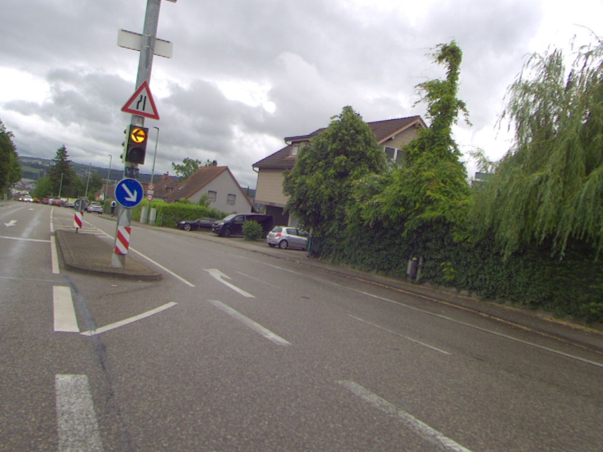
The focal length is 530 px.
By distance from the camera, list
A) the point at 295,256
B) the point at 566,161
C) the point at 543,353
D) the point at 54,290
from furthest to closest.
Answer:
the point at 295,256
the point at 566,161
the point at 543,353
the point at 54,290

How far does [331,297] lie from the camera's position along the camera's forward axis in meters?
13.2

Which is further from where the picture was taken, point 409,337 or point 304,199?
point 304,199

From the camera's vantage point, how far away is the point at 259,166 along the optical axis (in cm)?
4629

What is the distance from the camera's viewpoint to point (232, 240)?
39.3 m

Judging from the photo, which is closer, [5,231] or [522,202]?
[522,202]

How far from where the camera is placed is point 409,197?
19.8 metres

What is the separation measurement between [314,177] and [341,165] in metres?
1.44

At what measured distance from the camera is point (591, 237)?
13833 mm

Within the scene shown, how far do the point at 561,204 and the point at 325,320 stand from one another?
25.5 ft

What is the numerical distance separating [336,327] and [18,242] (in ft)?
35.6

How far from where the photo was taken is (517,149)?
14.2 m

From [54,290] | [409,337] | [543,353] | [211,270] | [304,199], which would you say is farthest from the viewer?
[304,199]

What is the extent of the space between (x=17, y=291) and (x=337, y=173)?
65.7 ft

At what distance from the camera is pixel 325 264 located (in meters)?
25.6

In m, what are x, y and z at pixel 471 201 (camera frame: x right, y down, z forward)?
(5.64, -0.77, 17.65)

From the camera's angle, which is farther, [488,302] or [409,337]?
[488,302]

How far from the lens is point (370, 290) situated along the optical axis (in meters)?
16.9

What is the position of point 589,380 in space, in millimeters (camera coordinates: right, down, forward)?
(4242, 2190, 7854)

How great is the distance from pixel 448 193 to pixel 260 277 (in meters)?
8.09

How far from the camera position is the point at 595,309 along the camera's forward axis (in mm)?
13872

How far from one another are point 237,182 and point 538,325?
153ft

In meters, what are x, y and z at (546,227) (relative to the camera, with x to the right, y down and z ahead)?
(6.05, 0.04, 13.21)
